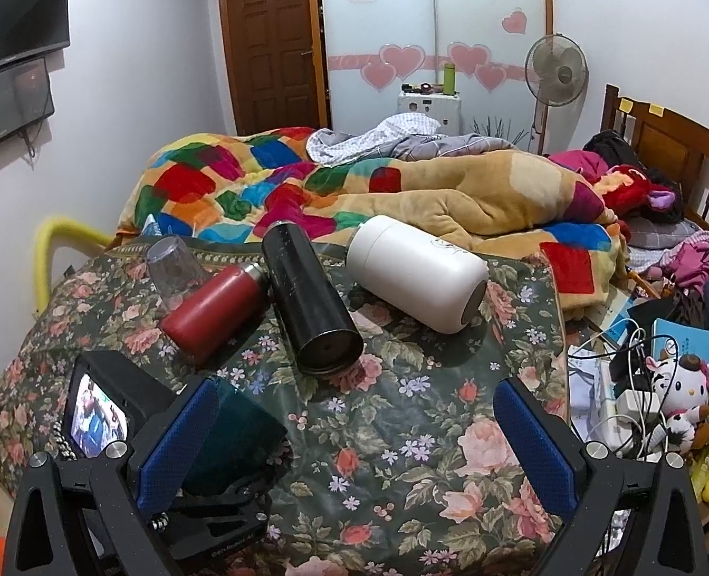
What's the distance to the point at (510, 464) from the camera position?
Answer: Depth: 0.214 m.
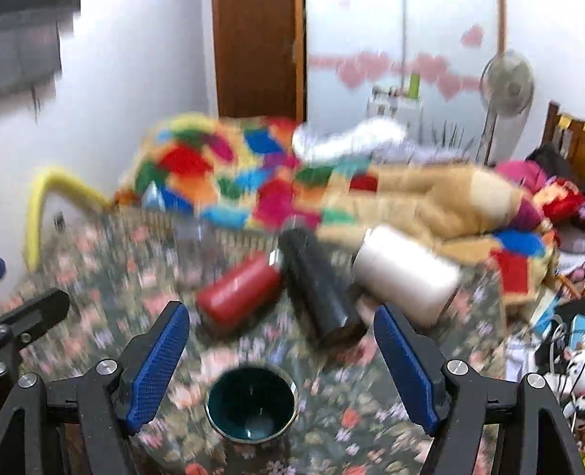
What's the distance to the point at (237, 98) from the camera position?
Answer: Depth: 2.666 m.
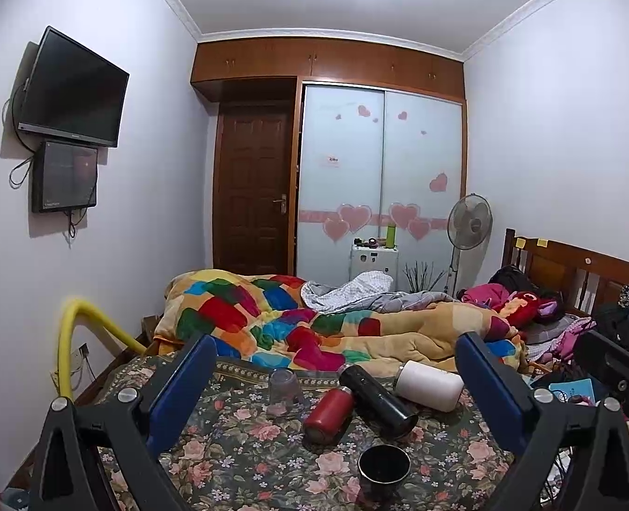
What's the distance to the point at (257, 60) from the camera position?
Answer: Depth: 2.045 m.
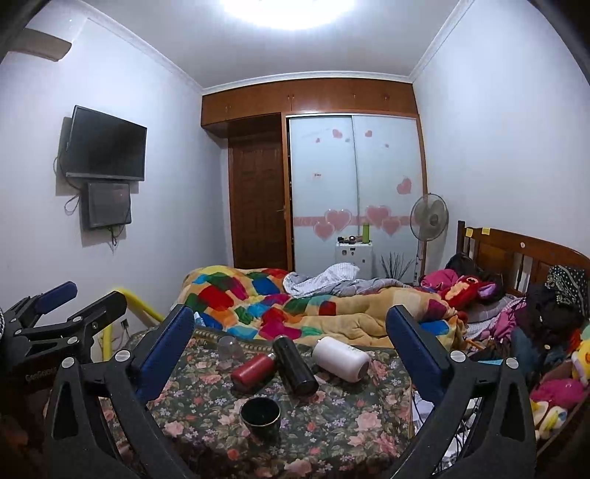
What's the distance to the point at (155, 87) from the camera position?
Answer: Depth: 1.406 m.
